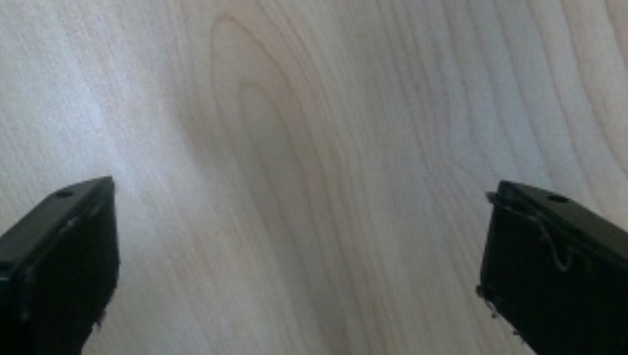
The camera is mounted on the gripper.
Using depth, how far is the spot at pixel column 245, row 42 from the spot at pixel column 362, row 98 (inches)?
around 1.6 inches

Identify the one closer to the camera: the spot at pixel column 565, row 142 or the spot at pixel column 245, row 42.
the spot at pixel column 245, row 42

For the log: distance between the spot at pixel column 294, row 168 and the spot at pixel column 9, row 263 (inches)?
around 4.2 inches

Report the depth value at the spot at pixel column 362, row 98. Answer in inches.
around 6.3 inches

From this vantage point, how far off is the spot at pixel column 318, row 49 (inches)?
around 6.1 inches

